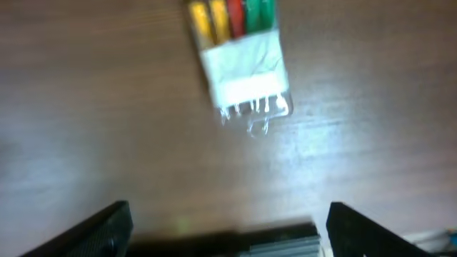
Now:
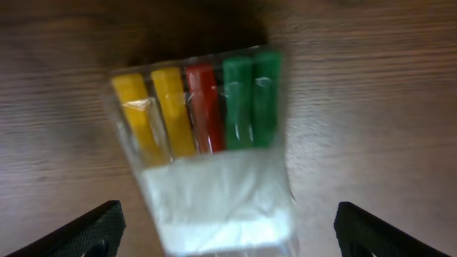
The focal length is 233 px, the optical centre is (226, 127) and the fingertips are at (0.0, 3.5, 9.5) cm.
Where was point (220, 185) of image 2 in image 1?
[247, 55]
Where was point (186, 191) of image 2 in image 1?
[230, 61]
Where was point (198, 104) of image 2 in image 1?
[233, 10]
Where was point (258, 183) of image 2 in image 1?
[267, 52]
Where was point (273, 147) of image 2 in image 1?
[272, 29]
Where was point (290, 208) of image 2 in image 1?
[285, 68]
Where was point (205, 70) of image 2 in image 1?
out of view
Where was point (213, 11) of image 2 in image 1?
out of view
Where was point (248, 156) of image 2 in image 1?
[261, 36]
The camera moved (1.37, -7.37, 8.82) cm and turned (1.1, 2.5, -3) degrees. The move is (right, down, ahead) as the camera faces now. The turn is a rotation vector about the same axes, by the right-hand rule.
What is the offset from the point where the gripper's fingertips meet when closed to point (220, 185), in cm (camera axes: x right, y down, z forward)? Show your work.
Match in image 1: (247, 55)
Lens distortion: small
With the camera's turn undone = (247, 55) rotated by (-1.1, -2.5, 3) degrees = (240, 61)
Disparity in y = 61 - 185 = -124 px
Pixels from centre = 61 - 127 = -66 px
Depth = (focal length · move down - pixels from centre · move ahead) / disparity = (233 · (-7.37) - (-66) · 8.82) / (-124) = (-1717.21 - (-582.12)) / (-124) = -1135.09 / (-124) = 9.2 cm
Right of the camera = (x - centre x) · depth / focal length = (220 - 226) · 9.2 / 233 = -0.2 cm
Down from the camera = (y - centre y) · depth / focal length = (185 - 127) · 9.2 / 233 = 2.3 cm
From the fingertips = (right, down, depth) - fingertips = (-0.2, 2.3, 9.2) - (0.0, 3.5, 9.5) = (-0.2, -1.2, -0.3) cm
Between the fingers? maybe
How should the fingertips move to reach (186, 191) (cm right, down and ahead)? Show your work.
Match in image 1: (230, 61)
Lens distortion: small
With the camera's turn undone = (230, 61) rotated by (-1.1, -2.5, 3) degrees = (223, 66)
Disparity in y = 66 - 191 = -125 px
Pixels from centre = 66 - 127 = -61 px
Depth = (focal length · move down - pixels from centre · move ahead) / disparity = (233 · (-7.37) - (-61) · 8.82) / (-125) = (-1717.21 - (-538.02)) / (-125) = -1179.19 / (-125) = 9.4 cm
Right of the camera = (x - centre x) · depth / focal length = (186 - 226) · 9.4 / 233 = -1.6 cm
Down from the camera = (y - centre y) · depth / focal length = (191 - 127) · 9.4 / 233 = 2.6 cm
From the fingertips = (right, down, depth) - fingertips = (-1.6, 2.6, 9.4) - (0.0, 3.5, 9.5) = (-1.6, -0.9, -0.1) cm
Between the fingers? yes
